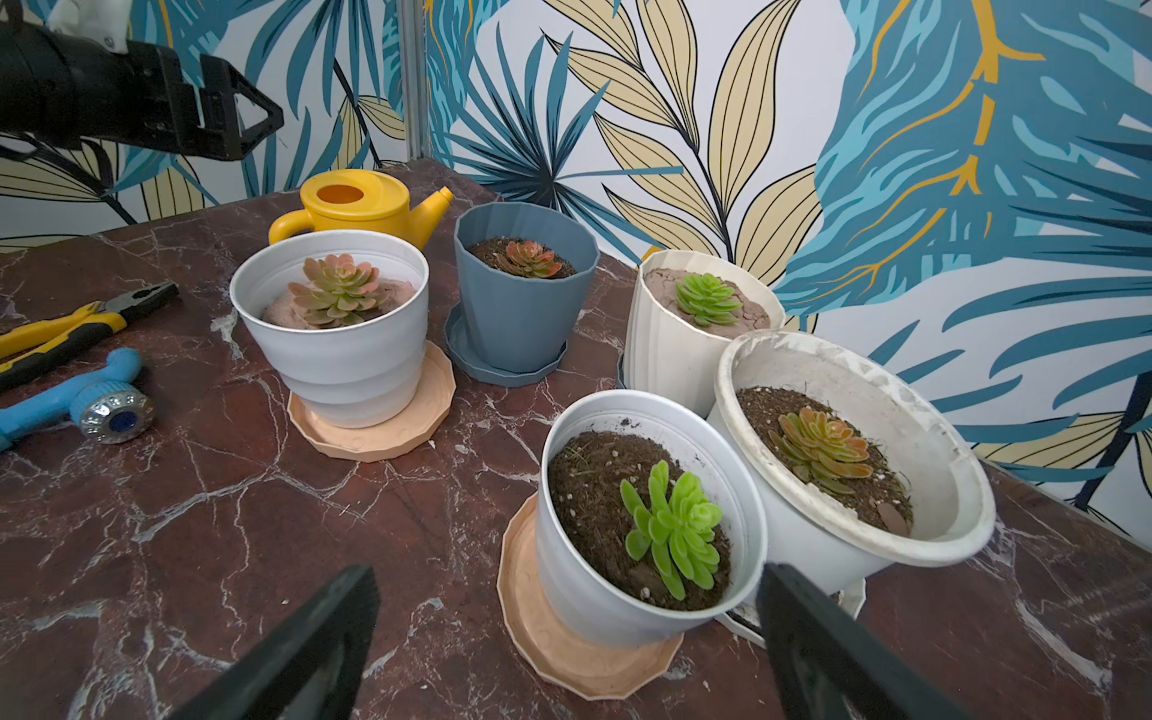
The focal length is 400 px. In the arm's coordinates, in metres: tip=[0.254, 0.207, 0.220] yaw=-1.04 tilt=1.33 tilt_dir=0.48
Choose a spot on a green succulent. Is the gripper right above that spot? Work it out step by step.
Green succulent: at (674, 531)
Spot straight below the gripper: below the picture
Error right in the picture ≈ 0.076 m
Error up in the picture ≈ 0.068 m
Picture right, in the arm's axes = (cos(yaw), sin(yaw)) = (cos(-1.04), sin(-1.04)) = (0.506, -0.862)
Picture up, in the arm's axes = (-sin(yaw), cos(yaw)) = (0.862, 0.506)
Move = error right × picture right + error up × picture up = 0.076 × (0.506, -0.862) + 0.068 × (0.862, 0.506) = (0.097, -0.031) m
Target = tip + move = (0.254, 0.207) + (0.097, -0.031) = (0.351, 0.176) m
Length of the move = √(0.097² + (-0.031)²) = 0.102 m
Lined up (within 0.02 m)? 0.102 ≥ 0.02, so no
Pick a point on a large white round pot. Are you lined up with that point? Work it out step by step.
Large white round pot: at (818, 536)
Spot straight below the gripper: below the picture
Error right in the picture ≈ 0.159 m
Error up in the picture ≈ 0.071 m
Picture right, in the arm's axes = (cos(yaw), sin(yaw)) = (cos(-1.04), sin(-1.04)) = (0.506, -0.862)
Picture up, in the arm's axes = (-sin(yaw), cos(yaw)) = (0.862, 0.506)
Move = error right × picture right + error up × picture up = 0.159 × (0.506, -0.862) + 0.071 × (0.862, 0.506) = (0.142, -0.101) m
Target = tip + move = (0.254, 0.207) + (0.142, -0.101) = (0.396, 0.106) m
Length of the move = √(0.142² + (-0.101)²) = 0.174 m
Lined up (within 0.02 m)? 0.174 ≥ 0.02, so no
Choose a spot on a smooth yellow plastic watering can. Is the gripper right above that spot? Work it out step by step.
Smooth yellow plastic watering can: at (350, 198)
Spot straight below the gripper: below the picture
Error right in the picture ≈ -0.203 m
Error up in the picture ≈ 0.356 m
Picture right, in the arm's axes = (cos(yaw), sin(yaw)) = (cos(-1.04), sin(-1.04)) = (0.506, -0.862)
Picture up, in the arm's axes = (-sin(yaw), cos(yaw)) = (0.862, 0.506)
Move = error right × picture right + error up × picture up = -0.203 × (0.506, -0.862) + 0.356 × (0.862, 0.506) = (0.204, 0.355) m
Target = tip + move = (0.254, 0.207) + (0.204, 0.355) = (0.458, 0.562) m
Length of the move = √(0.204² + 0.355²) = 0.409 m
Lined up (within 0.02 m)? 0.409 ≥ 0.02, so no
